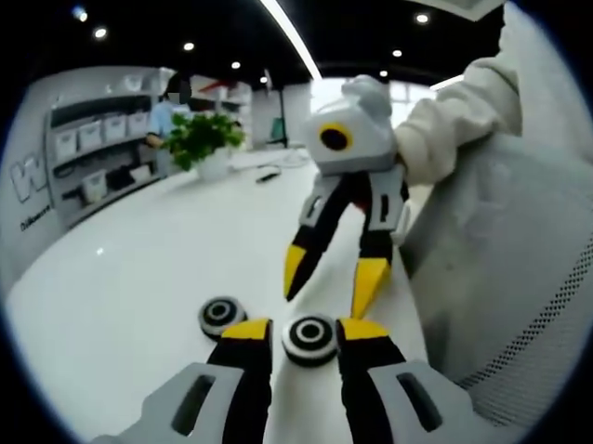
1. How far off is the spot at pixel x=383, y=324 from whoever took this picture?
14.2 cm
2. how far is it the spot at pixel x=383, y=324 to the spot at pixel x=431, y=127
22.4 cm
3. I need to know which is nearer the camera, the spot at pixel x=377, y=163 or the spot at pixel x=247, y=326.
The spot at pixel x=247, y=326
4. So how far away from us is the spot at pixel x=357, y=114 in this picture?
12.8 cm
